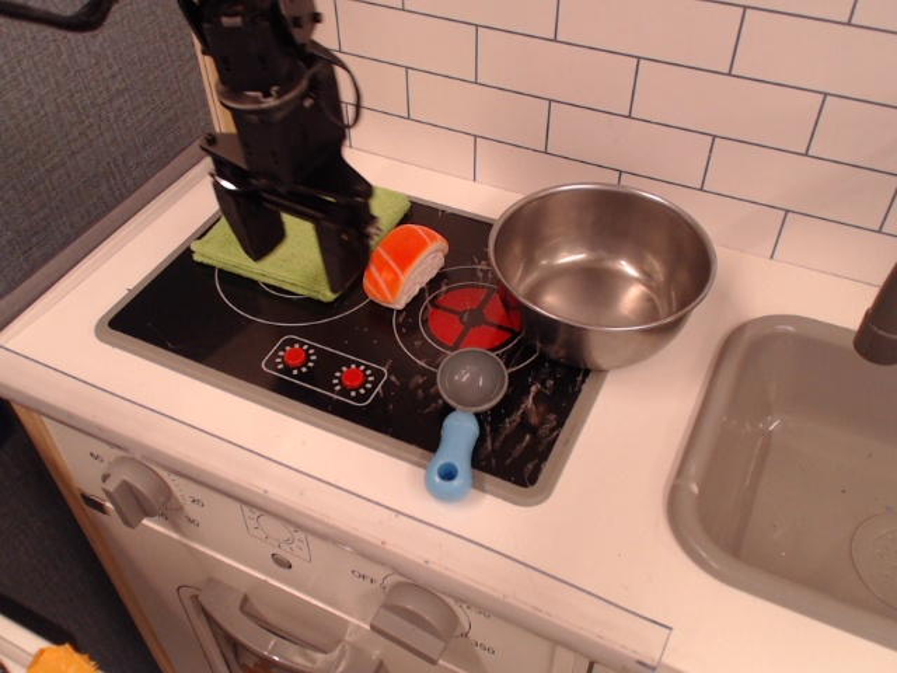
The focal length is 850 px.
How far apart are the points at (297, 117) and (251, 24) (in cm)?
4.8
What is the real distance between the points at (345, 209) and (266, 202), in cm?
5.3
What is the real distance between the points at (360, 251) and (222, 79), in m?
0.107
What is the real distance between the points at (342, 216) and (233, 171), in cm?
6.9
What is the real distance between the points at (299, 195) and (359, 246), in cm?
4.0
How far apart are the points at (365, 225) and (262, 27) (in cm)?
9.6
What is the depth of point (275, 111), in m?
0.364
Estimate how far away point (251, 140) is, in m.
0.384
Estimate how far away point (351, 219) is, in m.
0.392
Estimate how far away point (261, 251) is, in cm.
45.2
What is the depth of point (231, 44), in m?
0.347
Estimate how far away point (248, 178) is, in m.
0.426
